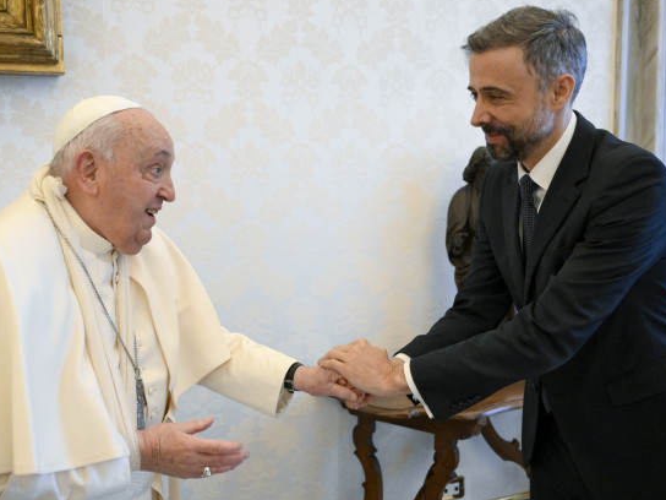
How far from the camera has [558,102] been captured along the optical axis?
220cm

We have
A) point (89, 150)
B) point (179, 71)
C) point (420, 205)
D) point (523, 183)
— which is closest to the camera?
point (89, 150)

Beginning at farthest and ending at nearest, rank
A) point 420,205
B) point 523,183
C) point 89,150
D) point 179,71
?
1. point 420,205
2. point 179,71
3. point 523,183
4. point 89,150

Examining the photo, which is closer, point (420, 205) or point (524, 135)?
point (524, 135)

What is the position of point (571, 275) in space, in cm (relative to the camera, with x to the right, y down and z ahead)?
(61, 6, 205)

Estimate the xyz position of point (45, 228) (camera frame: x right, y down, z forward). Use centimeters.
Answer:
(-69, -5, 189)

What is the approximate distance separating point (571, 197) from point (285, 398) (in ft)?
3.24

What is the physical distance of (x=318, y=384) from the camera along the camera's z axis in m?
2.38

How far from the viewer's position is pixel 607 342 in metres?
2.08

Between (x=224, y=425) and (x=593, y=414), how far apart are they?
166 centimetres

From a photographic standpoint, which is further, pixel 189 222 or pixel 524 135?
pixel 189 222

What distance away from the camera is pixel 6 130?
278cm

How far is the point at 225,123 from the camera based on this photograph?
3132 mm

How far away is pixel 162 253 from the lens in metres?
2.25

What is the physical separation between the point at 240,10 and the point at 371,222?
1.05 metres

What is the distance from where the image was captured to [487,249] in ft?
8.52

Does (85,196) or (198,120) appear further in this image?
(198,120)

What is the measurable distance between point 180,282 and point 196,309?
0.30 ft

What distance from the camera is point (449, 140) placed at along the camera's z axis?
3.64m

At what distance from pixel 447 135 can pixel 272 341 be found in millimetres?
1229

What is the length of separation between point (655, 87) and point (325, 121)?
179 cm

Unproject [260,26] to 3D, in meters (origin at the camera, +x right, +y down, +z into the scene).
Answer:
(-0.29, -0.89, 3.16)

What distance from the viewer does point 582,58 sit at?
7.42 ft
